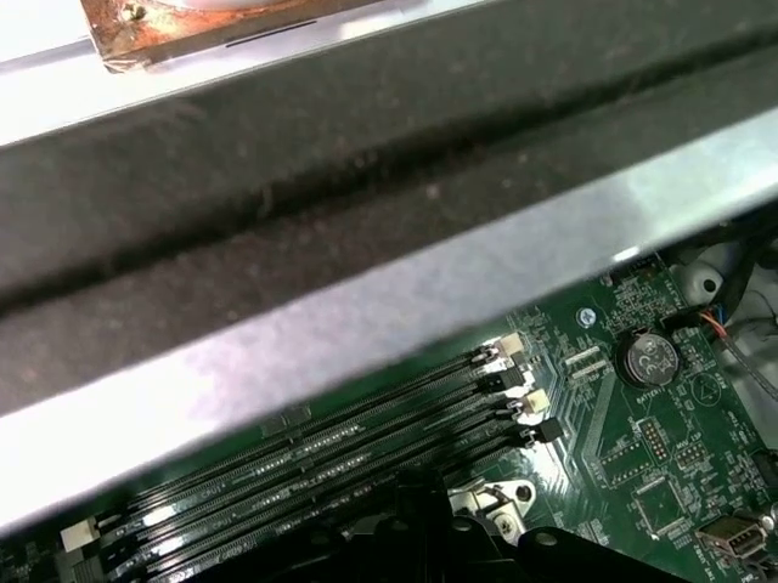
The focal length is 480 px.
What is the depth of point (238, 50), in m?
0.22
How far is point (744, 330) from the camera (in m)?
0.21
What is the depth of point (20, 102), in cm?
20.5
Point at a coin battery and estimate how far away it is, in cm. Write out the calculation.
Location: (647, 357)
Edges: (619, 360), (678, 360)
Apparent size = 678 − 619 = 59 px
Actual size ≈ 2.3 cm
Distance = focal length × actual size ÷ apparent size = 480 × 2.3 ÷ 59 = 18.7 cm
